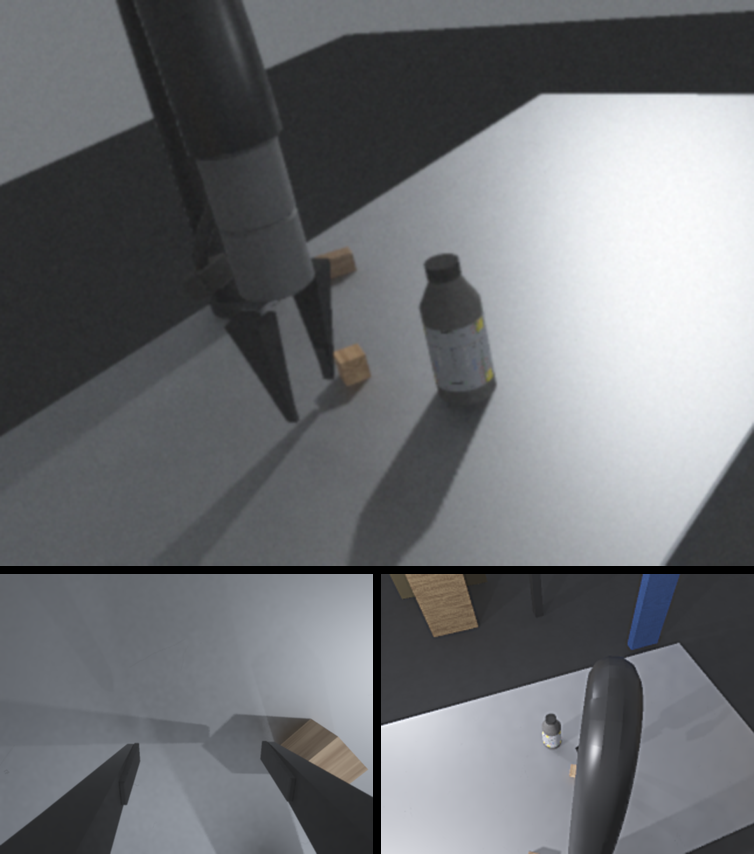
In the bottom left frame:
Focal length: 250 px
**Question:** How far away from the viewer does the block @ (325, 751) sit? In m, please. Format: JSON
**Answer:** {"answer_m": 0.122}

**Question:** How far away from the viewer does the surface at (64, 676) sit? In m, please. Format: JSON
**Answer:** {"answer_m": 0.132}

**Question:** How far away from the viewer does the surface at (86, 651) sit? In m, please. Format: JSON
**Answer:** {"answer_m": 0.129}

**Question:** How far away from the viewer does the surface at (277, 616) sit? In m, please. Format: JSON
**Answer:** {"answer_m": 0.126}

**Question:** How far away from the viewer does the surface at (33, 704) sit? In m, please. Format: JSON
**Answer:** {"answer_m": 0.137}

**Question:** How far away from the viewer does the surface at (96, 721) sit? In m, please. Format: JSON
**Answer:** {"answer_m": 0.140}

